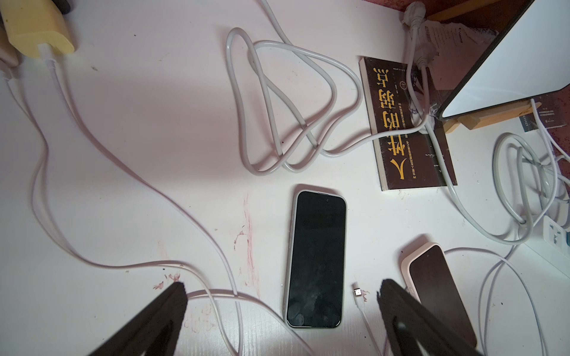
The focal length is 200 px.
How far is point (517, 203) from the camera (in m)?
0.384
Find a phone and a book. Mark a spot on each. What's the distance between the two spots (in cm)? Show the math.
Phone: at (315, 272), depth ≈ 24.0 cm
Book: at (406, 160), depth ≈ 31.0 cm
Gap in the image plane ≈ 20.2 cm
Depth gap = 31.0 − 24.0 = 7.0 cm
Distance = √(gap in the image plane² + depth gap²) = √(20.2² + 7.0²) = 21.4 cm
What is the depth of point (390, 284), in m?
0.088
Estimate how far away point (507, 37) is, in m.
0.206
